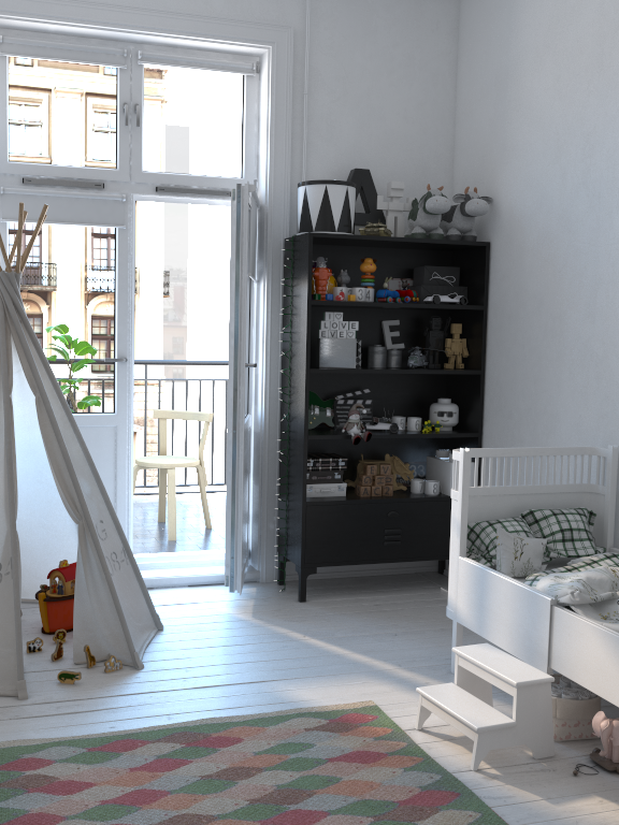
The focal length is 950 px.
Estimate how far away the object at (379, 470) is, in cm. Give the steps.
Edges: (356, 469), (413, 473)
True size ≈ 28.2 cm
Apparent size = √((413 - 356)² + (473 - 469)²) = 57 px
Distance = focal length · true size / apparent size = 950 · 28.2 / 57 = 470.0 cm
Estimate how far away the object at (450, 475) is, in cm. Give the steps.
Edges: (425, 475), (480, 475)
True size ≈ 27.0 cm
Apparent size = 480 - 425 = 55 px
Distance = focal length · true size / apparent size = 950 · 27.0 / 55 = 466.4 cm
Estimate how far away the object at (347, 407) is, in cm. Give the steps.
Edges: (342, 393), (342, 429)
True size ≈ 17.8 cm
Apparent size = 429 - 393 = 36 px
Distance = focal length · true size / apparent size = 950 · 17.8 / 36 = 469.7 cm
